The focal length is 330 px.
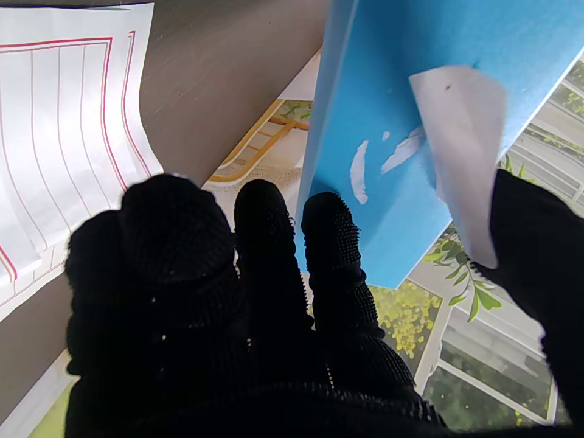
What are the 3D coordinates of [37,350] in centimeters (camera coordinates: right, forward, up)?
(-29.6, 36.8, -15.3)

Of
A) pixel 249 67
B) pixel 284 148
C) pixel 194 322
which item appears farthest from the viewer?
pixel 284 148

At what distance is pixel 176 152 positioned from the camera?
39.5 cm

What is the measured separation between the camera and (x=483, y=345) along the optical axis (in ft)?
1.62

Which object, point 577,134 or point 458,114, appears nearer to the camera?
point 458,114

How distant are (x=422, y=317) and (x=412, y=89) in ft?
1.53

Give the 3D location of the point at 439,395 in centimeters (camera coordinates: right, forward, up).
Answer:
(19.8, 46.2, -23.8)

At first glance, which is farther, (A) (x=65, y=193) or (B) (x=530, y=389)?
(B) (x=530, y=389)

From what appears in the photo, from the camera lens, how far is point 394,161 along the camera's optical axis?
0.377 ft

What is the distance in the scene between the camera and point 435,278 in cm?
52.7

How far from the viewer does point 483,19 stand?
8.0 centimetres

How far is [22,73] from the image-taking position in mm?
152

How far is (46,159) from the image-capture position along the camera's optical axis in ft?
0.62

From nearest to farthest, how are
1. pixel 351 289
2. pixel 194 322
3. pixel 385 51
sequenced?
pixel 194 322, pixel 385 51, pixel 351 289

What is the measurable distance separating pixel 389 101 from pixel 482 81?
2.4 cm

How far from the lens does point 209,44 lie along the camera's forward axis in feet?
1.02

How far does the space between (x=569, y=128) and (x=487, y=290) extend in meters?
0.50

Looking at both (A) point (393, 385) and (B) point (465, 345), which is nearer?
(A) point (393, 385)

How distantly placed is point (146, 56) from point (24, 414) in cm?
47.0

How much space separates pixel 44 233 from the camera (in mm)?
189

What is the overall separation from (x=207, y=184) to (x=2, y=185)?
407mm

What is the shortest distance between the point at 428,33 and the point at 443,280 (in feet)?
1.66

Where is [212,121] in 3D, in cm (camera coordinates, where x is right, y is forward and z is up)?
(-10.8, 44.4, 13.2)
